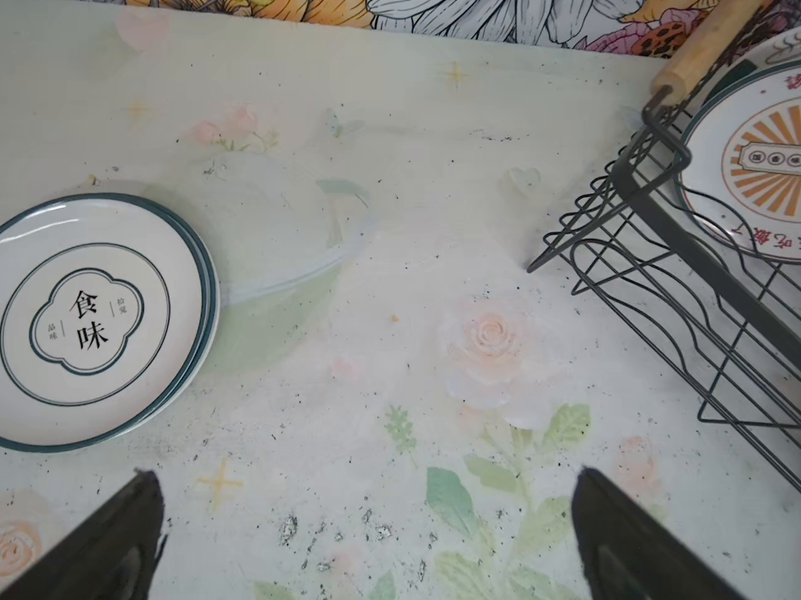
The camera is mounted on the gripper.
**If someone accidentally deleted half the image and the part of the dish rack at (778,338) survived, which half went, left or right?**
left

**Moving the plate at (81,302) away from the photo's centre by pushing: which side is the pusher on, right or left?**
right

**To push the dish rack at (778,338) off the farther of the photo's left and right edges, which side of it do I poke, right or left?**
right

